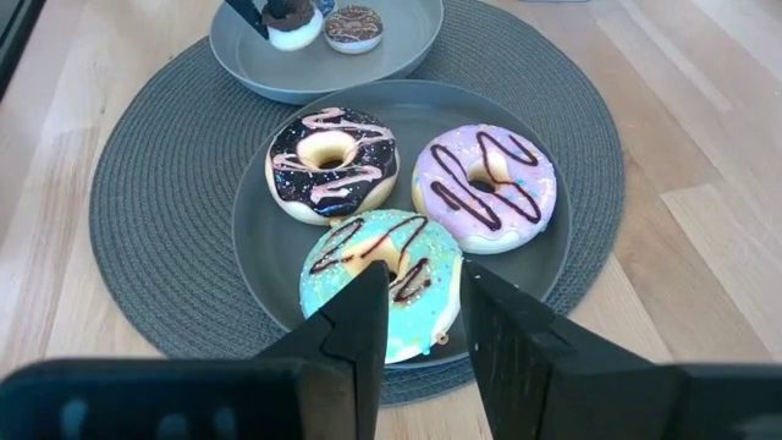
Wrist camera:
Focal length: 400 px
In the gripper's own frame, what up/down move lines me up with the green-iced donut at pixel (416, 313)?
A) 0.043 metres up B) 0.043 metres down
B)
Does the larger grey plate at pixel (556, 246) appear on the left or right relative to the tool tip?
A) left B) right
B)
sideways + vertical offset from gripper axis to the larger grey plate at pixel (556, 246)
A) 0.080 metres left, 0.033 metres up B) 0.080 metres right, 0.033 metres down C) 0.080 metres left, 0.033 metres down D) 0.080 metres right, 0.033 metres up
B)
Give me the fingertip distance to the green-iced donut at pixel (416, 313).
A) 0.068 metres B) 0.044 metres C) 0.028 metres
A)
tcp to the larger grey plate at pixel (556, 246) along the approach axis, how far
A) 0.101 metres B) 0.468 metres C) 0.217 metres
A)
